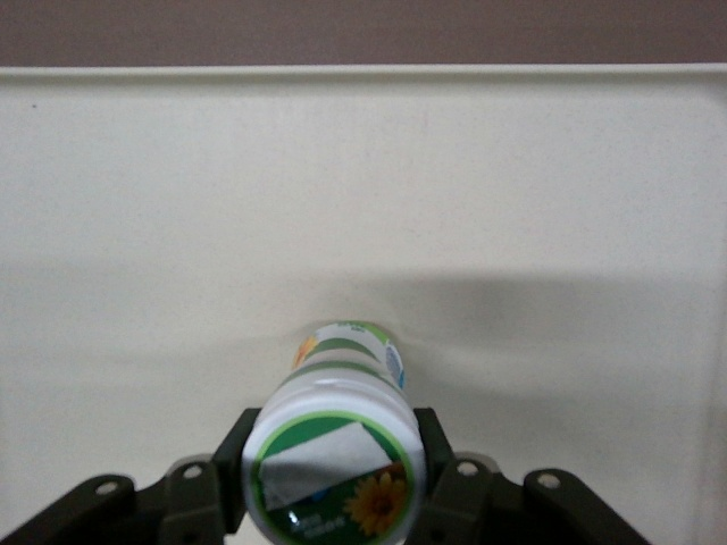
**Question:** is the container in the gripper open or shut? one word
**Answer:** shut

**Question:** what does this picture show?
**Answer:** a black gripper is holding a white and green container with a flower on its lid, over an off-white tray.

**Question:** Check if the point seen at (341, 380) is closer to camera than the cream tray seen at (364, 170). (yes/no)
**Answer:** yes

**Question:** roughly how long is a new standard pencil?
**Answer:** about 19 cm

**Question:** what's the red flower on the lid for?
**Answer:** the flower is yellow-orange, not red

